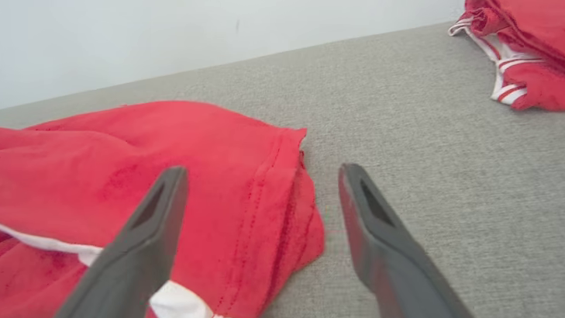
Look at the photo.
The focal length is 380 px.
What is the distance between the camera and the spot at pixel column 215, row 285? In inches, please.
6 inches

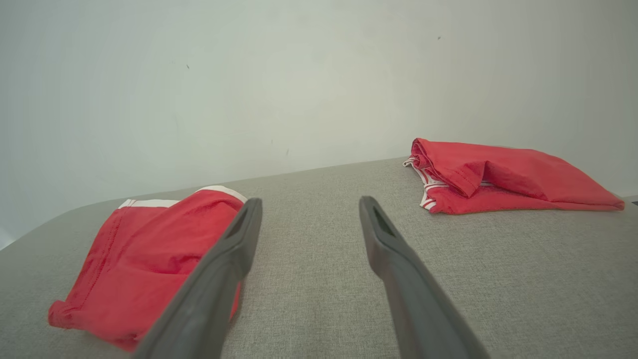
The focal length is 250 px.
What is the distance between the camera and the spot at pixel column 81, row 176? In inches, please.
28 inches

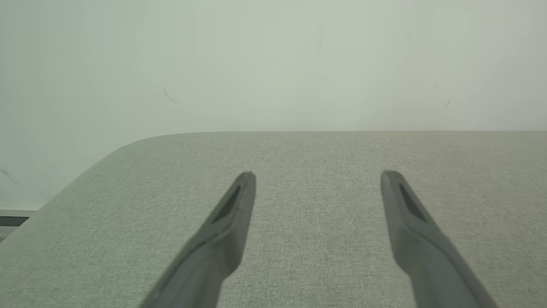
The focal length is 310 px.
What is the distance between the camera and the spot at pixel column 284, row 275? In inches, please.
9 inches

